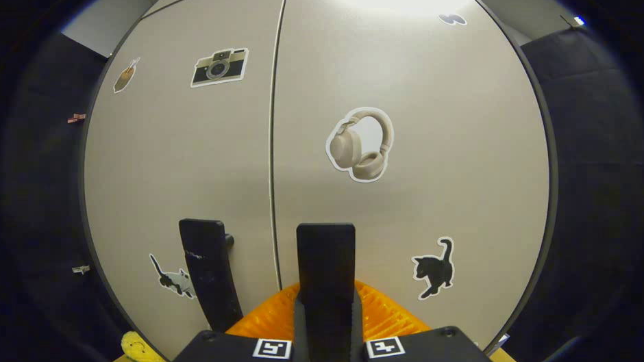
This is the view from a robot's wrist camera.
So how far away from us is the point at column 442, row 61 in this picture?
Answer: 13.9 centimetres
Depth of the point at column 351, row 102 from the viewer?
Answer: 14.3 centimetres
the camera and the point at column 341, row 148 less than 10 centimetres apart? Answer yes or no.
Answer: no
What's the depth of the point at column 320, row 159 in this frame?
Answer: 14.3 centimetres
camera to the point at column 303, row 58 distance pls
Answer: 14.6 centimetres
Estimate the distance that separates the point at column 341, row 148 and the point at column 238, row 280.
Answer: 13.2 centimetres
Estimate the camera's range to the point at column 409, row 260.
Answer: 13.9 centimetres
